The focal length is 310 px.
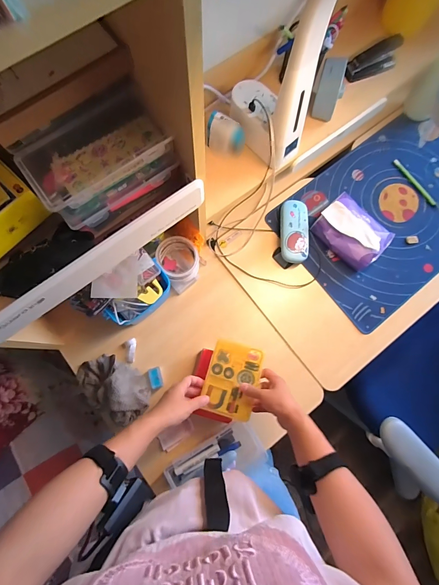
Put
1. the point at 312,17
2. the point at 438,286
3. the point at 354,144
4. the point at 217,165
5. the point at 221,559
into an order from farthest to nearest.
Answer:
the point at 354,144 > the point at 438,286 > the point at 217,165 > the point at 312,17 > the point at 221,559

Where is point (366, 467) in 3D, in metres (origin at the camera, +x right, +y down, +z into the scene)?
(0.578, 0.689, 1.202)

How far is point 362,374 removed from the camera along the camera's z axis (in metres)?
0.939

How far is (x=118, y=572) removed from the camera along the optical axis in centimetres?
24.1

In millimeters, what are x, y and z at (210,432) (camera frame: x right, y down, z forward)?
(-20, 301, 655)

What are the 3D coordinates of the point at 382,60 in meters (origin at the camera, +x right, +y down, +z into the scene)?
(0.378, -0.540, 0.709)

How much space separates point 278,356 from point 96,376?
402 millimetres

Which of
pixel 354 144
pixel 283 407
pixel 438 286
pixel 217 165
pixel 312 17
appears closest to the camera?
pixel 312 17

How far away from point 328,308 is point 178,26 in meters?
0.603

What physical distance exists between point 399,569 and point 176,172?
0.567 m

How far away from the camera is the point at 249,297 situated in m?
0.717

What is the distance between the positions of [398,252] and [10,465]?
1143 millimetres

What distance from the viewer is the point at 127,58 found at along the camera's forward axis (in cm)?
37.3

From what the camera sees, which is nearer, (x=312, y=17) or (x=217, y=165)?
(x=312, y=17)

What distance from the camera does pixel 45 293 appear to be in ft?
1.406

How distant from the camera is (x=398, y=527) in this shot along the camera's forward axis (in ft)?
3.864

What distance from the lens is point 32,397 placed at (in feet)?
2.675

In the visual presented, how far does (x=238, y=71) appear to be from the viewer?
2.203 ft

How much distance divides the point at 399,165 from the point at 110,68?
726 mm

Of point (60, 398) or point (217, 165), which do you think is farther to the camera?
point (60, 398)

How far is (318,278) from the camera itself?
73.4 centimetres

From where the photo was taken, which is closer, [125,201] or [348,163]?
[125,201]

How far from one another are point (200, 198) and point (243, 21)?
1.584 feet
